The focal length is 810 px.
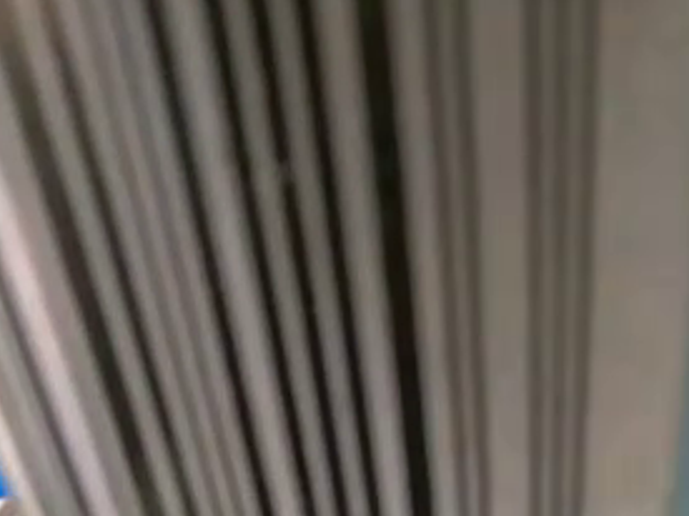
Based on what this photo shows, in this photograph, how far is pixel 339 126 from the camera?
4.7 centimetres

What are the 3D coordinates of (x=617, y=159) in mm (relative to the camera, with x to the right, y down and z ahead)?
(16, -6, 46)

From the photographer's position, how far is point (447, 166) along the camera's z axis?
0.155 feet

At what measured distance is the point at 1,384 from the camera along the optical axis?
5.5 cm

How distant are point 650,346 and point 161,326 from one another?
0.101 feet

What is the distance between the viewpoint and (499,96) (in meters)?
0.05

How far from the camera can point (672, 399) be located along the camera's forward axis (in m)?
0.05

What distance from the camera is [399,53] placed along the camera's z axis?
4.6cm

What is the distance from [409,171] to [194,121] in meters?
0.01

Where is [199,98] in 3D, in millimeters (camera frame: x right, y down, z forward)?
(-8, -9, 48)

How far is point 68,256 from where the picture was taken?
5.2cm

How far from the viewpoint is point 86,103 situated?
0.05m

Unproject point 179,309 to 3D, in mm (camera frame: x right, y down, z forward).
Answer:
(-10, 3, 52)

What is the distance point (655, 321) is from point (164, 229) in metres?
0.03

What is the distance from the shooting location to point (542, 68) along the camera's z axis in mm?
45

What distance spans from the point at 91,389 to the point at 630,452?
3.5 centimetres
